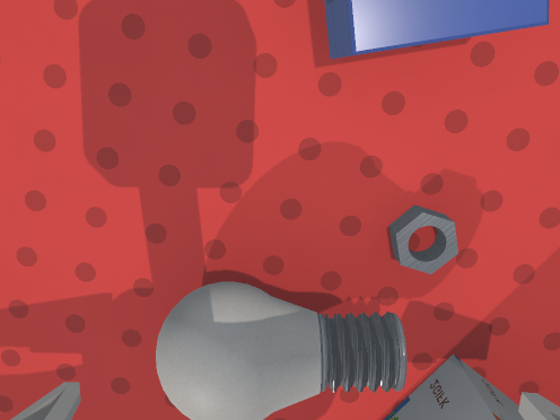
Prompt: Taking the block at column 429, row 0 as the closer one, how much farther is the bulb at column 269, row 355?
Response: 1.2 in

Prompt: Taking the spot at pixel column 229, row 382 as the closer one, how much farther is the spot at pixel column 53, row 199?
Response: 1.3 in

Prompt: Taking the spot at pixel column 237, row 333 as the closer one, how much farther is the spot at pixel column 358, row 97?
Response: 0.9 in

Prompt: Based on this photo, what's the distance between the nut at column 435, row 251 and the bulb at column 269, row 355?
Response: 2.7 in

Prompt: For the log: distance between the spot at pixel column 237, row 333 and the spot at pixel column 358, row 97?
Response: 3.3 in

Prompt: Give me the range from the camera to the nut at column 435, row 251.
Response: 7.1 in

